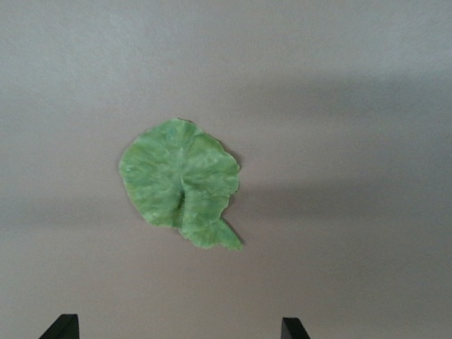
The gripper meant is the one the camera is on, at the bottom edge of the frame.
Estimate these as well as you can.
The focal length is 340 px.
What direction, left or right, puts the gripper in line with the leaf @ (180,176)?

left

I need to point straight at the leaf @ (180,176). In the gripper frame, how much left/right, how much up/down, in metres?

left: 0.012 / up: 0.074

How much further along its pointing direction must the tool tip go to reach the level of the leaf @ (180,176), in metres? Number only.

0.188

